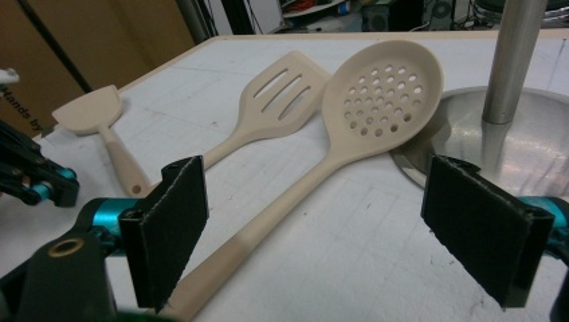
[request] Please tell me the depth of point x=87, y=30 as seen from the camera.
[reply] 160.8 cm
[request] Between point x=134, y=220 and point x=208, y=101, which is at greater depth?
[reply] point x=208, y=101
[request] Between point x=87, y=30 and point x=205, y=173, how far is it?
[reply] 182.8 cm
[request] Say whether point x=205, y=173 is located less than 40 cm from the camera that shot this. Answer yes or no.
[reply] yes
[request] What's the range from the camera to point x=444, y=144?
[reply] 21.7 cm
[request] Is point x=121, y=95 at less than 25 cm from the camera? Answer yes or no.
[reply] no
